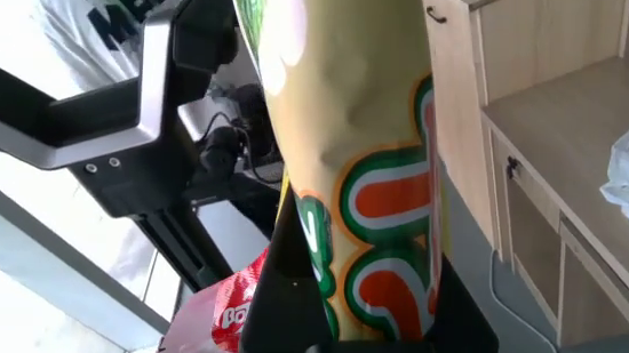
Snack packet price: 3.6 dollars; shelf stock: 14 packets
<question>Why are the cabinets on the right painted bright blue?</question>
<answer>They aren't blue; they're light wood-coloured.</answer>
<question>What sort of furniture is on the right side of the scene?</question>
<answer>There are light wooden cabinets with dark handles on the right.</answer>
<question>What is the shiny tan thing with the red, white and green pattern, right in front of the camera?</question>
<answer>A snack-style packet</answer>
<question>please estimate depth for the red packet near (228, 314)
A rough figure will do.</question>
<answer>11 centimetres.</answer>
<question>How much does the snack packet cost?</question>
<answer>3.6 dollars</answer>
